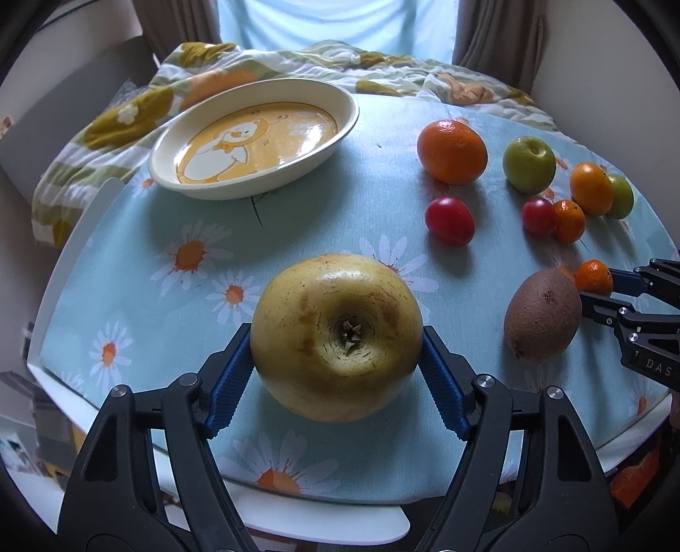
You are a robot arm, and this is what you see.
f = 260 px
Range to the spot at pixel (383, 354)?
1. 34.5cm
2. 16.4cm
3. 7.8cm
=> 3
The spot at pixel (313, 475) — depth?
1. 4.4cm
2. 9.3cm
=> 2
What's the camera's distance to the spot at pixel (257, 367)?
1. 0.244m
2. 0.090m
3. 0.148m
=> 2
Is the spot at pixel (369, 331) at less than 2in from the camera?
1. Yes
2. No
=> 2
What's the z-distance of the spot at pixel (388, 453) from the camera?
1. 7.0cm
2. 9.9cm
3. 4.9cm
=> 2
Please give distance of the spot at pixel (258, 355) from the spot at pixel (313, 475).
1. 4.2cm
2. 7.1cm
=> 2
